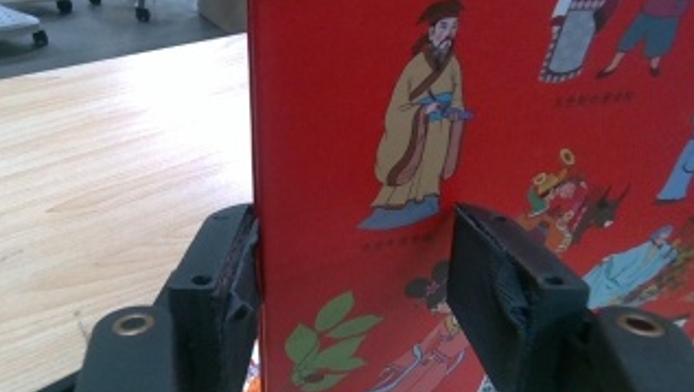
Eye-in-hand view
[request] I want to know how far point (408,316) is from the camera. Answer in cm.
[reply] about 12.4 cm
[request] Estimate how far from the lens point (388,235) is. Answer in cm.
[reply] about 10.0 cm
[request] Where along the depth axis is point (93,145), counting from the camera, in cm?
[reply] about 31.6 cm
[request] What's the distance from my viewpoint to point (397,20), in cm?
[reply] about 7.9 cm
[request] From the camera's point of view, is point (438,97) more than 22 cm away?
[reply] no
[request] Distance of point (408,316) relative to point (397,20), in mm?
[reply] about 75 mm
